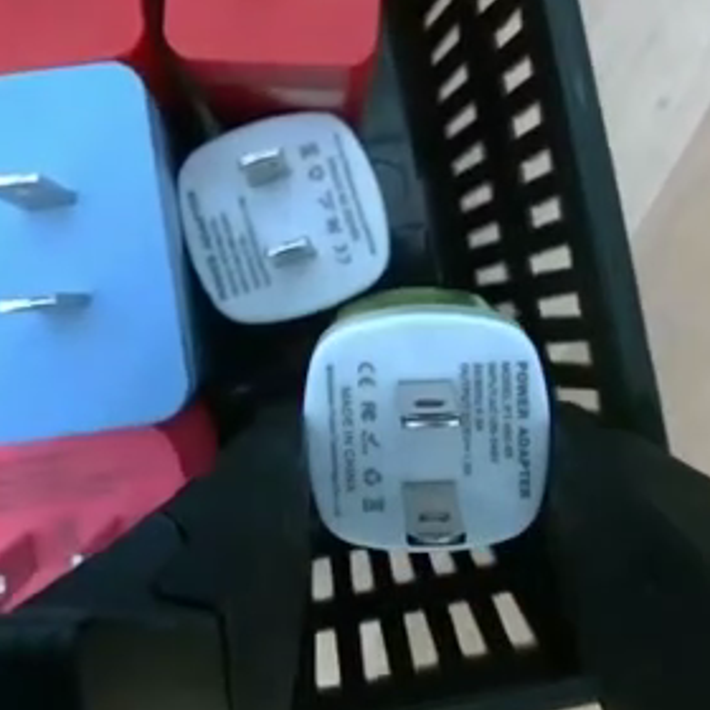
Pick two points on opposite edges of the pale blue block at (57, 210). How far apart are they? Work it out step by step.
Actual size ≈ 4.5 cm
Opposite edges: (39, 71), (86, 433)
Size in pixels = √((86 − 39)² + (433 − 71)²) = 365 px
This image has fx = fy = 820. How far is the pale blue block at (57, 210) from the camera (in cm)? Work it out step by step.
Distance from the camera = focal length × actual size ÷ size in pixels = 820 × 4.5 ÷ 365 = 10.1 cm
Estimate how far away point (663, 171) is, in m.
0.163
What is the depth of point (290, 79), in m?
0.111
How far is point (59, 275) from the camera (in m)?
0.099
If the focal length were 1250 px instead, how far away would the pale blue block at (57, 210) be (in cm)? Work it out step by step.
Distance from the camera = focal length × actual size ÷ size in pixels = 1250 × 4.5 ÷ 365 = 15.4 cm
